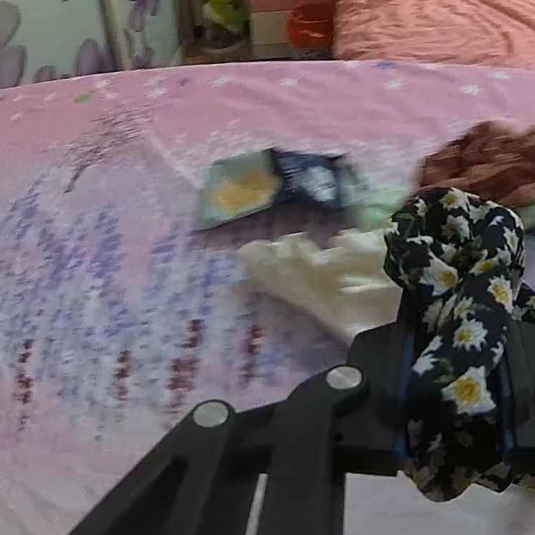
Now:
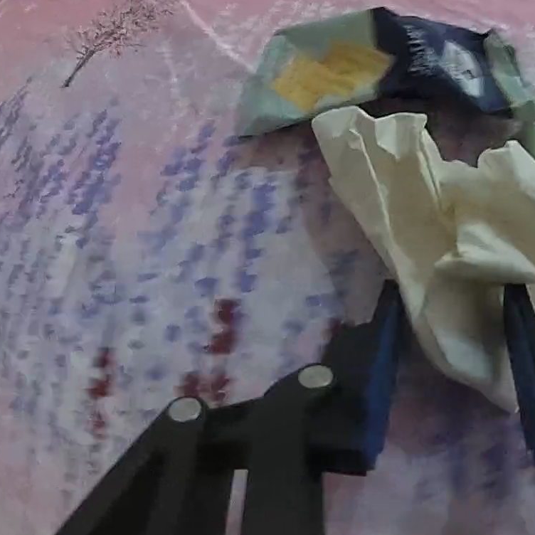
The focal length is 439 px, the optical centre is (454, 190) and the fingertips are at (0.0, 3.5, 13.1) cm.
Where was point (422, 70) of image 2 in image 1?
[294, 188]
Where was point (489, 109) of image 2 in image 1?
[335, 207]
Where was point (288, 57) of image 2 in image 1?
[222, 180]
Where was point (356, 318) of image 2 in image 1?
[266, 326]
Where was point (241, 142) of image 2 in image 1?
[198, 233]
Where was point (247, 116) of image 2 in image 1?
[200, 218]
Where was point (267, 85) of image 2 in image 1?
[212, 200]
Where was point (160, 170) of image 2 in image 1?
[149, 251]
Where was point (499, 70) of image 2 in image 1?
[343, 182]
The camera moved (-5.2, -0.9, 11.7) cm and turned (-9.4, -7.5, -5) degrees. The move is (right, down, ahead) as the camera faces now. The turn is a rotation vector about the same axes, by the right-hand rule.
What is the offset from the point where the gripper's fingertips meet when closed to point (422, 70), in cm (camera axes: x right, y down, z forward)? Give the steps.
Match in image 1: (294, 188)
Lens distortion: too large to triangulate
Depth by eye ~ 15.7 cm
Right of the camera = (x - centre x) * depth / focal length = (422 - 454) * 15.7 / 439 = -1.1 cm
Down from the camera = (y - centre y) * depth / focal length = (70 - 190) * 15.7 / 439 = -4.3 cm
Offset = (right, down, depth) - fingertips = (-1.1, -4.3, 15.7) - (0.0, 3.5, 13.1) = (-1.1, -7.8, 2.6) cm
If I closed now, would that point be between the fingertips? no
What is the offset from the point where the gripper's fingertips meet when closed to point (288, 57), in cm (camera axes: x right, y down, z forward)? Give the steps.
Match in image 1: (222, 180)
Lens distortion: too large to triangulate
Depth by eye ~ 16.9 cm
Right of the camera ~ -7.0 cm
Down from the camera ~ -5.6 cm
Offset = (right, down, depth) - fingertips = (-7.0, -5.6, 16.9) - (0.0, 3.5, 13.1) = (-7.0, -9.1, 3.8) cm
If I closed now, would that point be between the fingertips? no
